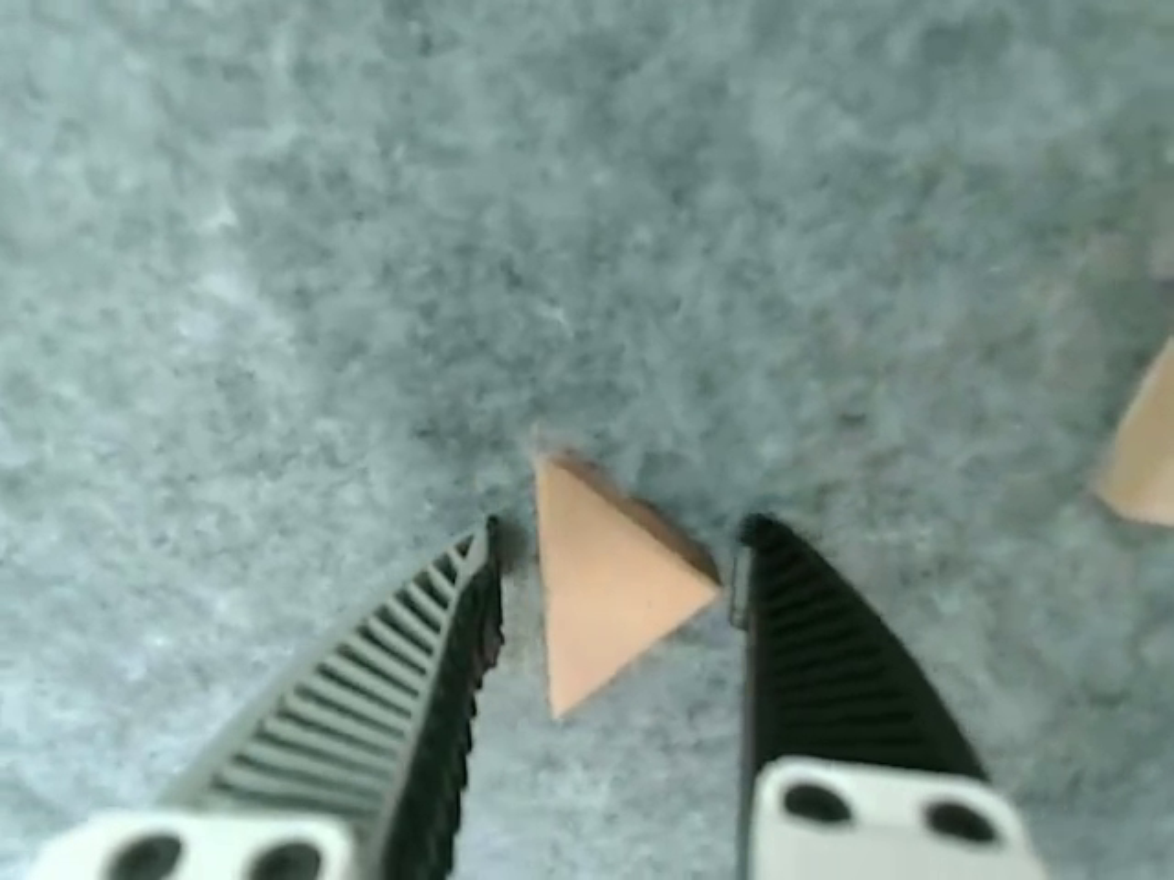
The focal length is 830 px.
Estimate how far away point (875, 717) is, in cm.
8.6
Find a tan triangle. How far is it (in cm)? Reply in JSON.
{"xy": [617, 587], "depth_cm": 11.8}
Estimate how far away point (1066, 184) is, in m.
0.10
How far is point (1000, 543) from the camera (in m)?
0.12
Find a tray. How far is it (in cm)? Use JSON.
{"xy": [1145, 440], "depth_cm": 11.1}
